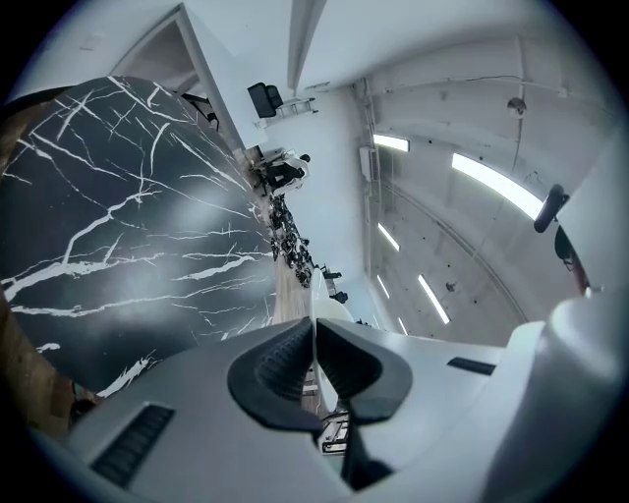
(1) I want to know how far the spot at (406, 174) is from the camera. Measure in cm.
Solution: Measured from the camera, the spot at (406, 174) is 302.7 centimeters away.
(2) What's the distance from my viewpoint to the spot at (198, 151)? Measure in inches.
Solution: From the lens, the spot at (198, 151) is about 12.5 inches away.
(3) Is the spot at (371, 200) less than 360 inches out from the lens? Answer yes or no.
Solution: Yes.
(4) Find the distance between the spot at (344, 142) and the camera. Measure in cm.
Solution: Along the camera's viewing axis, the spot at (344, 142) is 372.3 centimeters out.
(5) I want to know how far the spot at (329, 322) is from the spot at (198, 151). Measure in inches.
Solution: The 3D distance between the spot at (329, 322) and the spot at (198, 151) comes to 20.7 inches.
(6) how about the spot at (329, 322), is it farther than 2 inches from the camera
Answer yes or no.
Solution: Yes.
